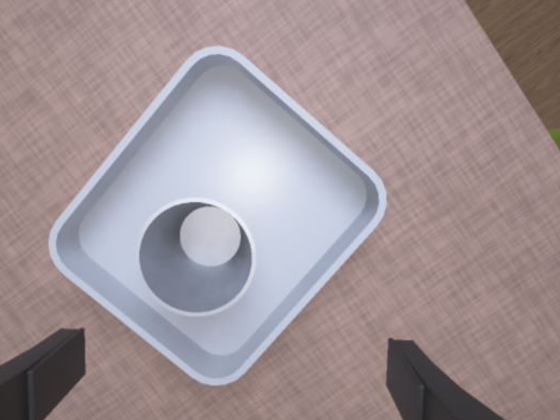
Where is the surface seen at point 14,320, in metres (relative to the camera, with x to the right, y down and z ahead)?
(-0.253, 0.104, 0.388)

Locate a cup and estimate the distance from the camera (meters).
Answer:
(195, 257), 0.379 meters

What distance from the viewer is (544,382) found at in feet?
1.36

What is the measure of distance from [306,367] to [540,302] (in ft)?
0.75

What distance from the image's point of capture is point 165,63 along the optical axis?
1.190ft

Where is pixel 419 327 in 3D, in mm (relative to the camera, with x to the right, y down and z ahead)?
(132, 112, 403)

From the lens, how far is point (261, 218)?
1.250 ft

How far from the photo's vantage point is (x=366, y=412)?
41.3 centimetres

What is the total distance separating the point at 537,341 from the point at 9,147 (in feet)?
1.73

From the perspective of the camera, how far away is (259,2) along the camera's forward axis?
1.178ft

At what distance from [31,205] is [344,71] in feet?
1.02

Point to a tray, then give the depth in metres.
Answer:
[241,171], 0.375 metres

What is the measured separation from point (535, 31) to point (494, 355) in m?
1.01

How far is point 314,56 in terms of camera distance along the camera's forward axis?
0.37m

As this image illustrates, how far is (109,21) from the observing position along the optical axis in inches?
14.03

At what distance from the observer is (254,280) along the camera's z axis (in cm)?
38.8
